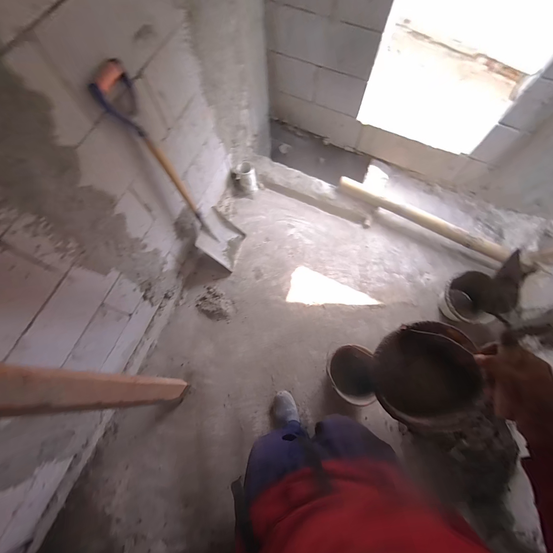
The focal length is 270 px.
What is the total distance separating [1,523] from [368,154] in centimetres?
218.5

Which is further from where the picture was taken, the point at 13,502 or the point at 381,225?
the point at 381,225

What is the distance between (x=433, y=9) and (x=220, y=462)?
293.7 centimetres

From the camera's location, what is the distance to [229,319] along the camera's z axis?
135.7 cm

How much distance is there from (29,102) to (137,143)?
0.283 metres

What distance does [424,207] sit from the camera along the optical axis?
1.687 meters

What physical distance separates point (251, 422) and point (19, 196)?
3.654ft

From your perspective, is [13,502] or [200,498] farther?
[200,498]

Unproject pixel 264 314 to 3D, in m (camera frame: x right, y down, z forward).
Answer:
(-0.062, 0.195, 1.376)

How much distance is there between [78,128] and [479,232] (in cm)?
182.5

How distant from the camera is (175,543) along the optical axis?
106.9 cm

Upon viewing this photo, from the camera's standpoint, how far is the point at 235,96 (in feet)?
4.081

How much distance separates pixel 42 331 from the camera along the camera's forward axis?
29.80 inches

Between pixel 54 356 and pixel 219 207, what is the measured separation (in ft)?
3.271

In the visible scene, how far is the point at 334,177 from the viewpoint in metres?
1.859

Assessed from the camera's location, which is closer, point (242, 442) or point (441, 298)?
point (242, 442)

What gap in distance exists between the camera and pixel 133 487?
1128 mm

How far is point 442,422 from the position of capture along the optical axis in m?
0.541

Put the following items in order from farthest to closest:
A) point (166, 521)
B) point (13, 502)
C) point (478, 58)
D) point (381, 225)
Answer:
point (478, 58) > point (381, 225) > point (166, 521) > point (13, 502)

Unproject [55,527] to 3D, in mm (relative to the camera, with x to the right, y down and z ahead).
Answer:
(-845, 962, 1036)

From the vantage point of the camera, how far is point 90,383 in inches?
26.78

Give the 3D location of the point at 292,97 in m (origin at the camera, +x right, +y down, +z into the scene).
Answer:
(0.093, -1.037, 1.570)

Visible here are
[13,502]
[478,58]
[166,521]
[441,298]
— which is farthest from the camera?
[478,58]
